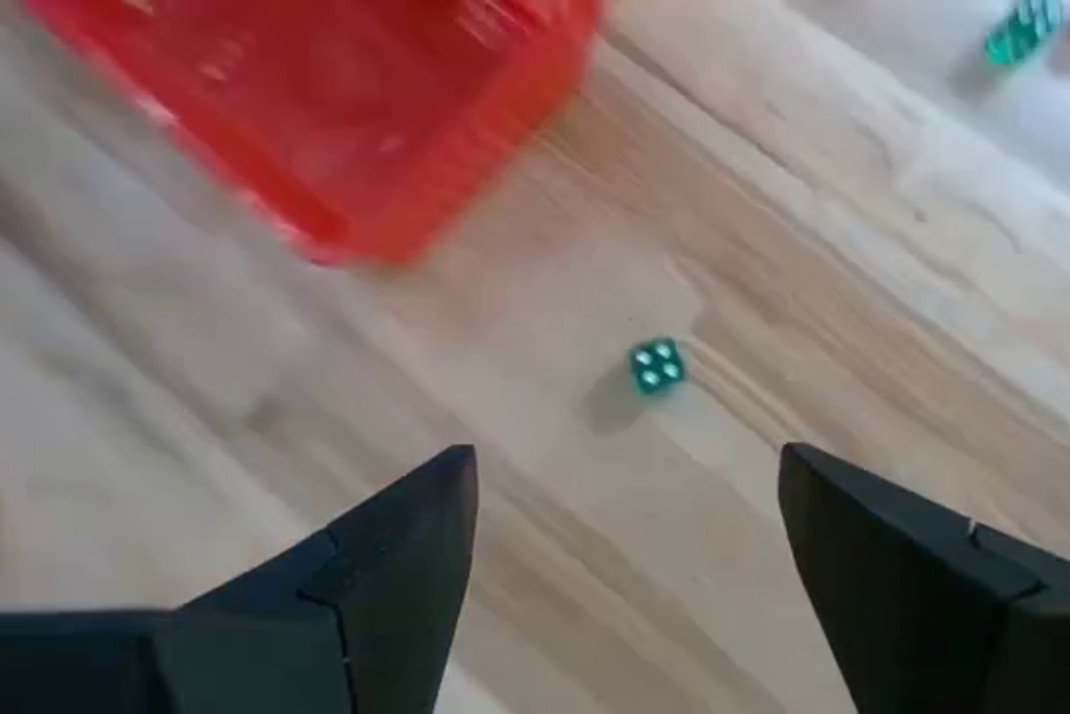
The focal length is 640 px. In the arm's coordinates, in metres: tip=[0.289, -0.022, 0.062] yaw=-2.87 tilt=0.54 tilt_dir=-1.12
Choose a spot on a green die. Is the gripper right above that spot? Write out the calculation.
Green die: at (656, 367)
Where the gripper would land: (642, 466)
Offset right in the picture ≈ 0.005 m
Offset up in the picture ≈ 0.028 m
Picture right, in the arm's axes = (cos(yaw), sin(yaw)) = (cos(-2.87), sin(-2.87)) = (-0.963, -0.268)
Picture up, in the arm's axes = (-sin(yaw), cos(yaw)) = (0.268, -0.963)
Move = offset right * picture right + offset up * picture up = 0.005 * (-0.963, -0.268) + 0.028 * (0.268, -0.963) = (0.003, -0.028) m
Goal = tip + move = (0.289, -0.022) + (0.003, -0.028) = (0.292, -0.050) m
Length of the move = sqrt(0.003^2 + (-0.028)^2) = 0.028 m
Lined up (within 0.02 m)? 0.028 >= 0.02, so no
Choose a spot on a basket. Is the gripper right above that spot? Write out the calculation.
Basket: at (347, 100)
Where the gripper would land: (642, 466)
Offset right in the picture ≈ -0.093 m
Offset up in the picture ≈ 0.116 m
Picture right, in the arm's axes = (cos(yaw), sin(yaw)) = (cos(-2.87), sin(-2.87)) = (-0.963, -0.268)
Picture up, in the arm's axes = (-sin(yaw), cos(yaw)) = (0.268, -0.963)
Move = offset right * picture right + offset up * picture up = -0.093 * (-0.963, -0.268) + 0.116 * (0.268, -0.963) = (0.121, -0.087) m
Goal = tip + move = (0.289, -0.022) + (0.121, -0.087) = (0.410, -0.109) m
Length of the move = sqrt(0.121^2 + (-0.087)^2) = 0.149 m
Lined up (within 0.02 m)? 0.149 >= 0.02, so no
